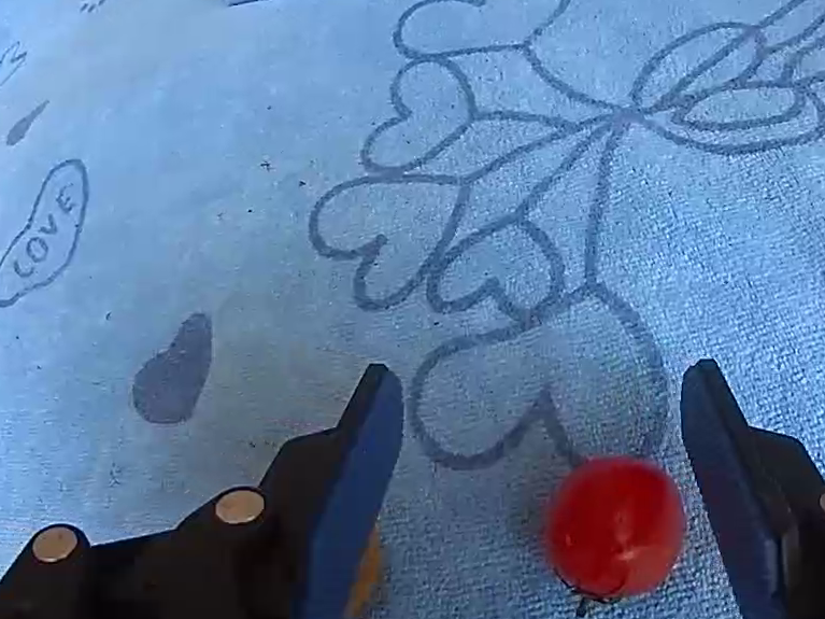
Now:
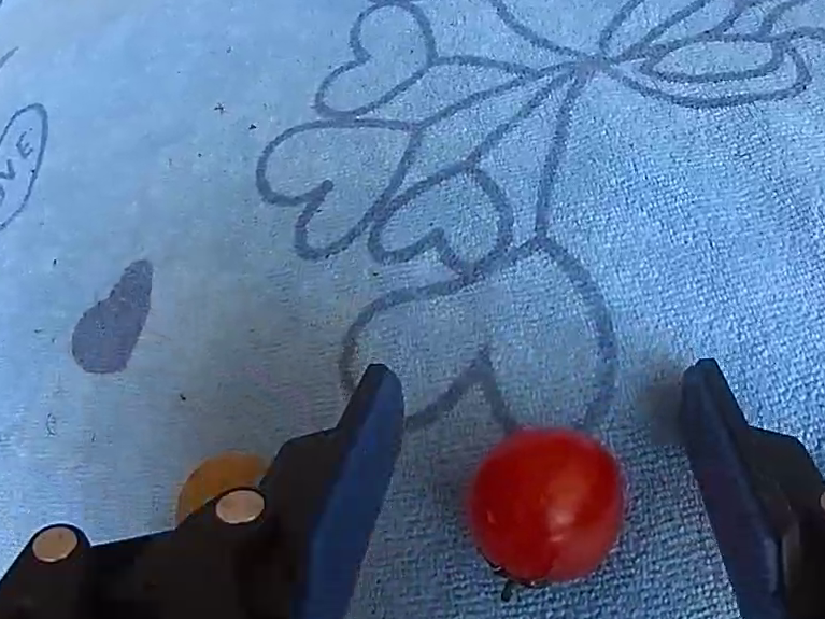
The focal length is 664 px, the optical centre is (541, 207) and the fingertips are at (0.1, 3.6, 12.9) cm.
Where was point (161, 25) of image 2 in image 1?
[198, 80]
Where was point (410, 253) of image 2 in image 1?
[468, 302]
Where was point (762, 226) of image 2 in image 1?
[794, 264]
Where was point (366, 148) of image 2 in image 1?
[416, 202]
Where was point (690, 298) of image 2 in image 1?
[732, 333]
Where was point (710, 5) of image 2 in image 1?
[734, 54]
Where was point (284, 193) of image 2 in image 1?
[339, 247]
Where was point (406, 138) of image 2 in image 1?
[454, 192]
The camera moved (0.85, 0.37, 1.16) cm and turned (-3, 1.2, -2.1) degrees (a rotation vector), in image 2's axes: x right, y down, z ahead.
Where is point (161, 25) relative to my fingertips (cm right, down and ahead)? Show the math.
Match in image 1: (198, 80)
Lens distortion: too large to triangulate
Depth by eye: about 25.4 cm
Right of the camera: about -17.0 cm
Down from the camera: about -8.1 cm
Offset = (right, down, depth) - fingertips = (-17.0, -8.1, 25.4) - (0.1, 3.6, 12.9) = (-17.1, -11.7, 12.5) cm
Between the fingers? no
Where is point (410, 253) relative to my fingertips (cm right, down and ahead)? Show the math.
Match in image 1: (468, 302)
Lens distortion: small
With the camera's turn undone = (468, 302) rotated by (3, -1.2, 2.1) degrees = (452, 264)
Parallax in x = 452 - 410 = 42 px
Pixels from centre = 452 - 541 = -89 px
Depth = (focal length * move right - pixels from centre * move ahead) / parallax = (664 * 0.85 - (-89) * 1.16) / 42 = (564.4 - (-103.24)) / 42 = 667.64 / 42 = 15.9 cm
Right of the camera = (x - centre x) * depth / focal length = (410 - 541) * 15.9 / 664 = -3.1 cm
Down from the camera = (y - centre y) * depth / focal length = (253 - 207) * 15.9 / 664 = 1.1 cm
Offset = (right, down, depth) - fingertips = (-3.1, 1.1, 15.9) - (0.1, 3.6, 12.9) = (-3.2, -2.5, 3.0) cm
Between the fingers? no
